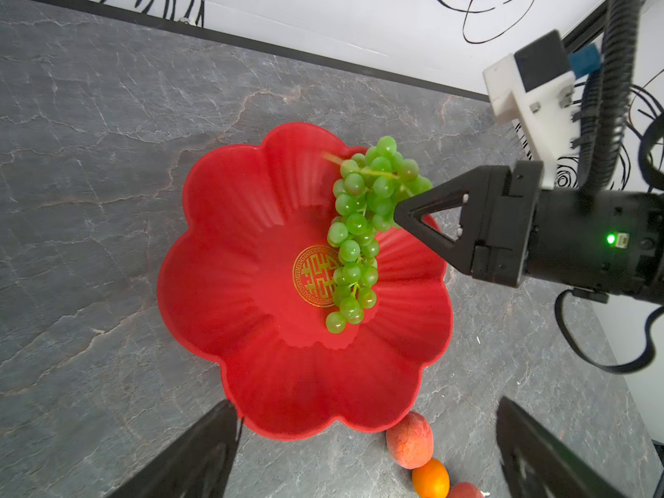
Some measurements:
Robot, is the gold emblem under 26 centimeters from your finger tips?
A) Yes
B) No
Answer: A
